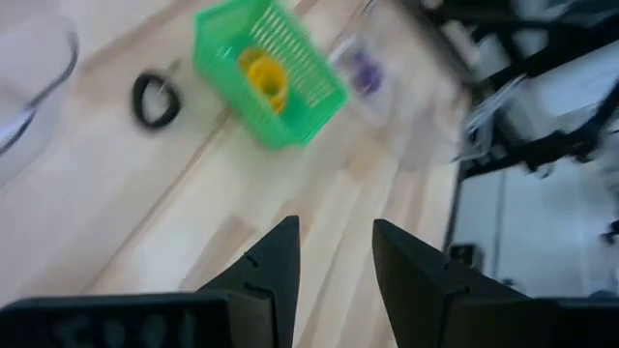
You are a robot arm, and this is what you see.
Suppose another picture is butted against this photo's left edge. Is the black spring keychain nearer that shared border than the opposite edge?
Answer: yes
Which way should I slide the picture under the crop box to centre the black spring keychain, right or left?
Answer: right
